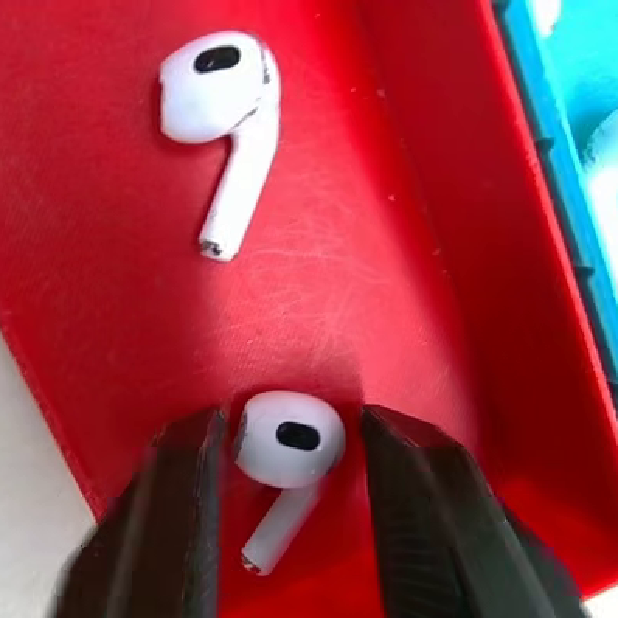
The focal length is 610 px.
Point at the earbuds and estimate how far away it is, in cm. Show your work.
Location: (286, 443)
Endpoints: (290, 392), (290, 541)
Apparent size = 541 - 392 = 149 px
Actual size ≈ 2.6 cm
Depth = focal length × actual size / apparent size = 610 × 2.6 / 149 = 10.6 cm
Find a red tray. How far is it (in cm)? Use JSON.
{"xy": [38, 233], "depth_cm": 9.9}
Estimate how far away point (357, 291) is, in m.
0.108
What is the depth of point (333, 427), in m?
0.101
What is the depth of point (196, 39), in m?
0.097
